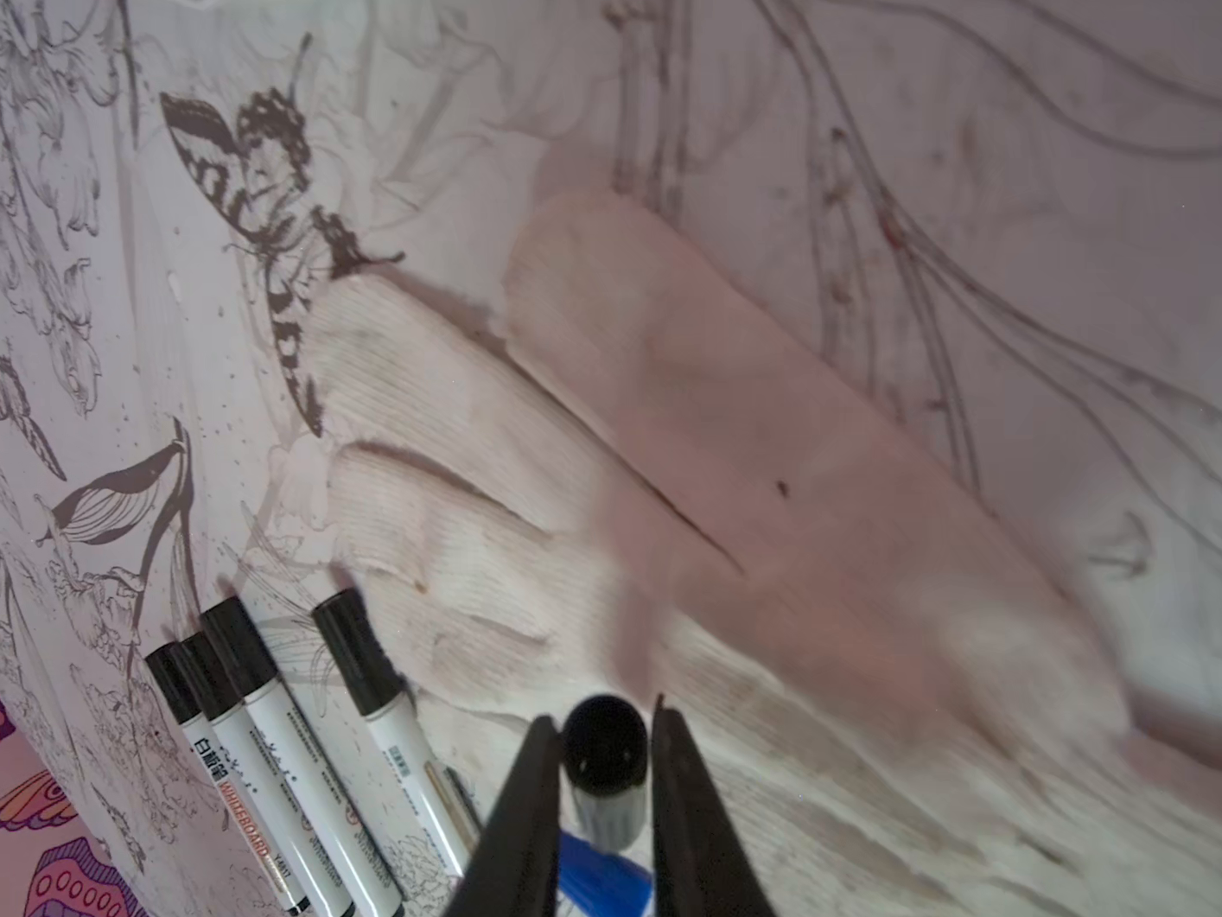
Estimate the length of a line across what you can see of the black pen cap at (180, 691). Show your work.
Actual size ≈ 3.5 cm
Edges: (159, 647), (193, 718)
Size in pixels = √((193 - 159)² + (718 - 647)²) = 79 px
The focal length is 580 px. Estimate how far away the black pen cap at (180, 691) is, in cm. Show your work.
Depth = focal length · actual size / size in pixels = 580 · 3.5 / 79 = 25.7 cm
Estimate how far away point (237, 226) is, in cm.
15.4
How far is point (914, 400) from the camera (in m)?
0.09
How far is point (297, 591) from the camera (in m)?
0.20
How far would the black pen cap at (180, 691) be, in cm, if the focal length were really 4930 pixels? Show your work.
Depth = focal length · actual size / size in pixels = 4930 · 3.5 / 79 = 218.4 cm
